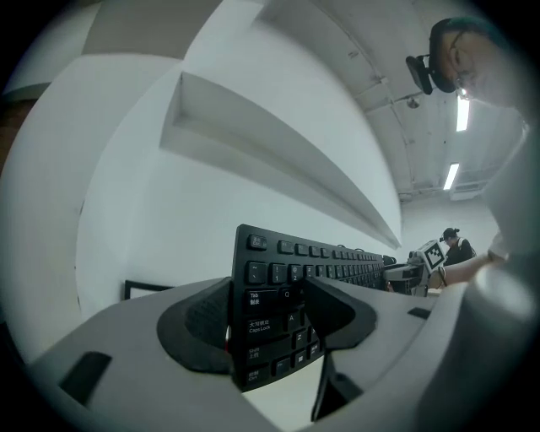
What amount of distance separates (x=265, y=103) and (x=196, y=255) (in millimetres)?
473

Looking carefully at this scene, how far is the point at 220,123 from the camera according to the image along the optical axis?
357mm

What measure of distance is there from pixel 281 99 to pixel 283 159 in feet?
0.78

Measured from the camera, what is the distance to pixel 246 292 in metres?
0.07

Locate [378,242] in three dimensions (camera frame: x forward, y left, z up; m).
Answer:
(1.420, -1.465, -0.371)

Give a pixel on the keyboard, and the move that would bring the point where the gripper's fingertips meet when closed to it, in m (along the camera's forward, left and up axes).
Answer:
(295,274), offset (-0.015, -0.012, 0.006)

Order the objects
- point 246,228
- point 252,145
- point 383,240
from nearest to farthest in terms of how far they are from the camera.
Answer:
1. point 246,228
2. point 252,145
3. point 383,240

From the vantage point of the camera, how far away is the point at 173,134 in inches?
11.61

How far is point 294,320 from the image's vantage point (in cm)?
8.2

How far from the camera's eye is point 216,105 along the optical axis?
0.28 m

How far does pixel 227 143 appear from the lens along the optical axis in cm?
39.5

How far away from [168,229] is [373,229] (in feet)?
5.90

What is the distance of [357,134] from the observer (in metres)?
0.72

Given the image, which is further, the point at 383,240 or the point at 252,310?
the point at 383,240

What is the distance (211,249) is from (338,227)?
737 mm

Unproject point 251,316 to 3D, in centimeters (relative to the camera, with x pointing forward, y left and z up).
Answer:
(7.0, 1.3, -6.6)

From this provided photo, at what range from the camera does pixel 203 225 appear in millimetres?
341

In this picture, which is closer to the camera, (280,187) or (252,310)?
(252,310)
